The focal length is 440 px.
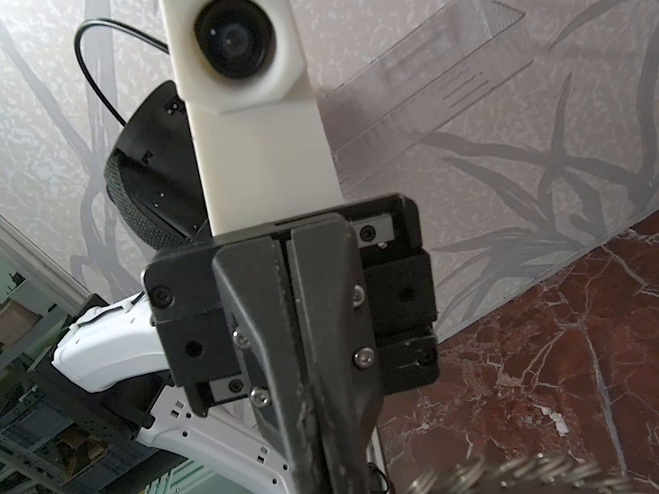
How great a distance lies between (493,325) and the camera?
2.308ft

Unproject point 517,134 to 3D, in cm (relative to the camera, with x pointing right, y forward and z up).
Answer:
(27.8, 67.9, 15.3)

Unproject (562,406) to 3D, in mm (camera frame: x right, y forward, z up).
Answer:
(290, 542, -187)

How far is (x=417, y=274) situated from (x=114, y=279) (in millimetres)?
683

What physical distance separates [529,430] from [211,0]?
0.58m

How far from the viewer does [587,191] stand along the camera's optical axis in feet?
2.38

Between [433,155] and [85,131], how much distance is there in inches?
19.59

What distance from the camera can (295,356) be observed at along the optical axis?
4.08 inches

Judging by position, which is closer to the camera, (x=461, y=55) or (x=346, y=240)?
(x=346, y=240)

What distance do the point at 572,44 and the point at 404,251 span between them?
60.6 cm

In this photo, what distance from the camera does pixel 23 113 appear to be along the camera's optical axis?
2.012 ft

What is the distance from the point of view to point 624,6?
615 millimetres

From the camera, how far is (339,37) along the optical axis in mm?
608

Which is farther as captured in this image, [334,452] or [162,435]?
[162,435]

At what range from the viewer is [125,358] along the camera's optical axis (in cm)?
34.7

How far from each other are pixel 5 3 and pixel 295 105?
24.10 inches

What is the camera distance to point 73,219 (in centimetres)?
68.1

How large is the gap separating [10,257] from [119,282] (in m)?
0.15

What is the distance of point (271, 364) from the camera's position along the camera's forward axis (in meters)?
0.10

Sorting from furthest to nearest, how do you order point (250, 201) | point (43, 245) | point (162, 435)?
point (43, 245) → point (162, 435) → point (250, 201)

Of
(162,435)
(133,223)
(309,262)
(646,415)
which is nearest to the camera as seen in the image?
(309,262)

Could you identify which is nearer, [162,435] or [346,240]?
[346,240]

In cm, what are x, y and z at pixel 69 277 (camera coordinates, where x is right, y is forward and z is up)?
(-42.3, 72.1, -4.9)
